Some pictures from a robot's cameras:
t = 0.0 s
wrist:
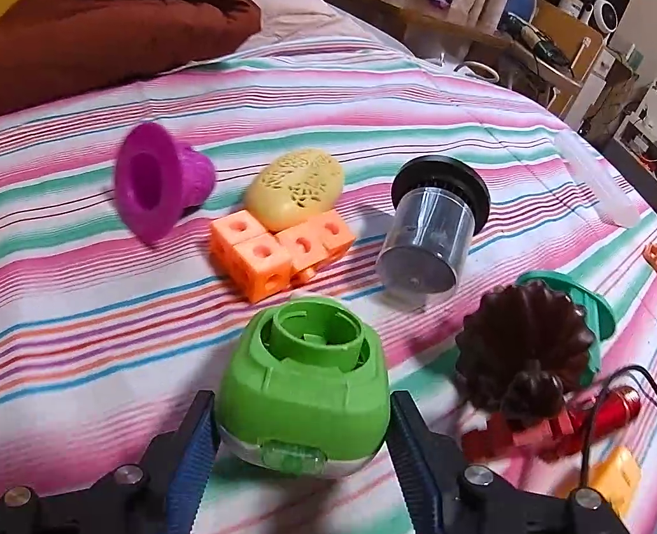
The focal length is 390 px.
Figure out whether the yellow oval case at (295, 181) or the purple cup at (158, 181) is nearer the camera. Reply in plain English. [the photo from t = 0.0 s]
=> The purple cup sits closer.
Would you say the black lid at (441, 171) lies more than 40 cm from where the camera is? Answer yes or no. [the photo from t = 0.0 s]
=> no
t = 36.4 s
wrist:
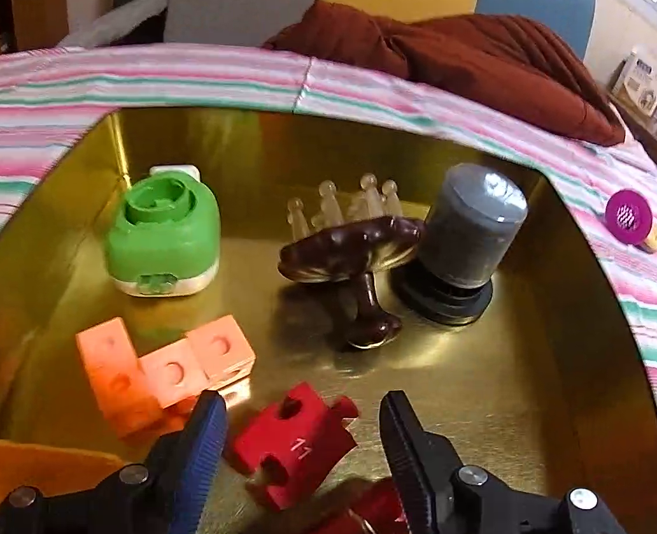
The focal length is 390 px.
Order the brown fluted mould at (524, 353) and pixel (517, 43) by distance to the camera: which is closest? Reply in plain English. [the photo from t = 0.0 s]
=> The brown fluted mould at (524, 353), by the look of it.
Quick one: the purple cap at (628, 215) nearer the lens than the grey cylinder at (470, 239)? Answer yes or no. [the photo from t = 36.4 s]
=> no
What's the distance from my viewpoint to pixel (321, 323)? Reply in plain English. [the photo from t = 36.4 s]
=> The camera is 17.7 cm from pixel (321, 323).
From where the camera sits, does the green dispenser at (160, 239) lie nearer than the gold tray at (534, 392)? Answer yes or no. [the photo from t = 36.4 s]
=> yes
